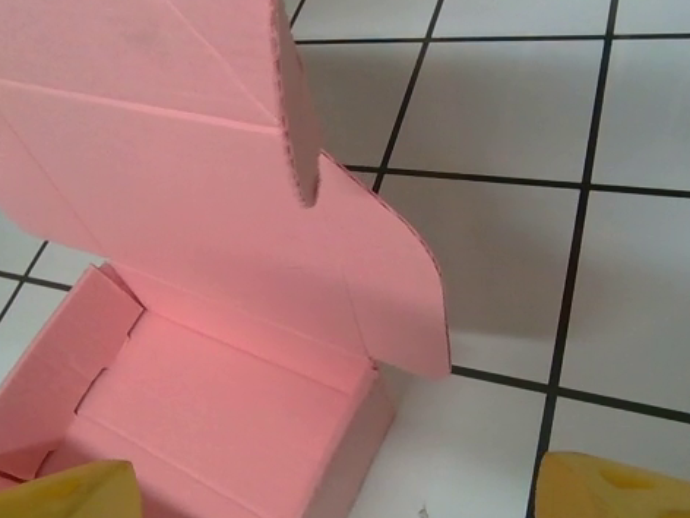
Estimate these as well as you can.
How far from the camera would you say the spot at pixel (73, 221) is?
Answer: 234 mm
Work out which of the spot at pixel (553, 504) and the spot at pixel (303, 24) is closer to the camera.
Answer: The spot at pixel (553, 504)
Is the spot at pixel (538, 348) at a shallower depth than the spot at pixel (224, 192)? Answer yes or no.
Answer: No
